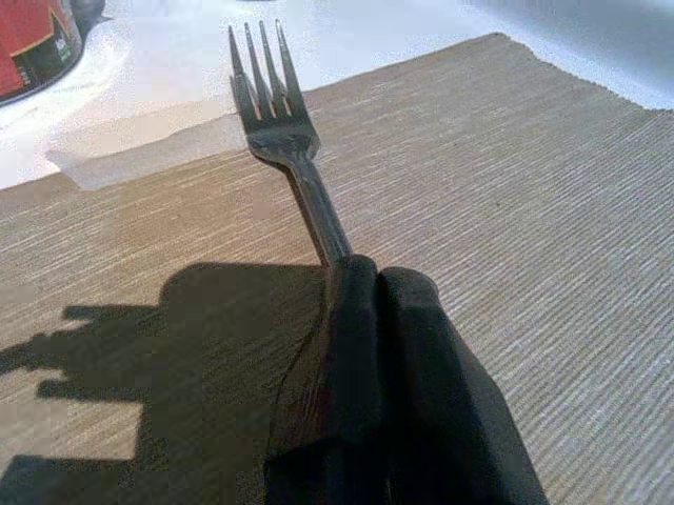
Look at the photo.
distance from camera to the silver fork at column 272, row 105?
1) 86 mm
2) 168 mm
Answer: 2)
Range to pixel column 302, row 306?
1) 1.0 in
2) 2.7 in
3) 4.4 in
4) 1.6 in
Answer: 3)
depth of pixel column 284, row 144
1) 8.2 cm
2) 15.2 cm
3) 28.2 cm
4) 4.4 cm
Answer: 2)
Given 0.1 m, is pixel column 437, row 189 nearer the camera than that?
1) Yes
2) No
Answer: 2)
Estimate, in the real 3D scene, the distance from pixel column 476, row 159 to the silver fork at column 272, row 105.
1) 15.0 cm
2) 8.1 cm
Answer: 2)
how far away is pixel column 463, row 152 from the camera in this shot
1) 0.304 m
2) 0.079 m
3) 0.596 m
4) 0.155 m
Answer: 4)
